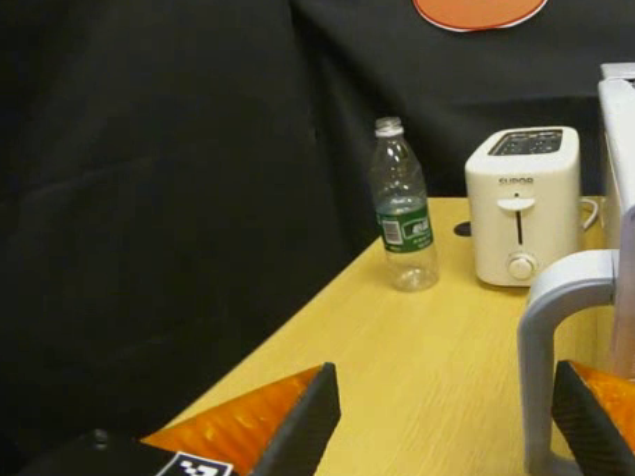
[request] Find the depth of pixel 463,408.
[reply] 30.3 centimeters
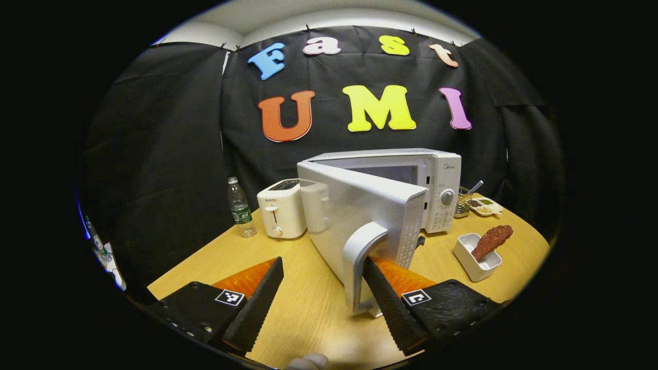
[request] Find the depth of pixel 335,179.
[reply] 19.5 centimeters
